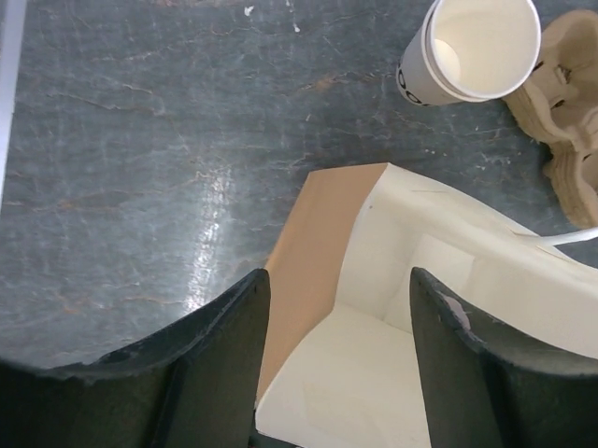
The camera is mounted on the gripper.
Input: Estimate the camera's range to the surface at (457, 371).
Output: 8.3 cm
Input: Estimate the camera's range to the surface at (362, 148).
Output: 41.3 cm
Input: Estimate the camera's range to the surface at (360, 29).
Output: 39.9 cm
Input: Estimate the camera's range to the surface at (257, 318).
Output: 12.6 cm
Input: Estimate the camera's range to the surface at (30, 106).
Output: 39.0 cm
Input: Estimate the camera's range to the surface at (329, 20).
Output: 39.7 cm
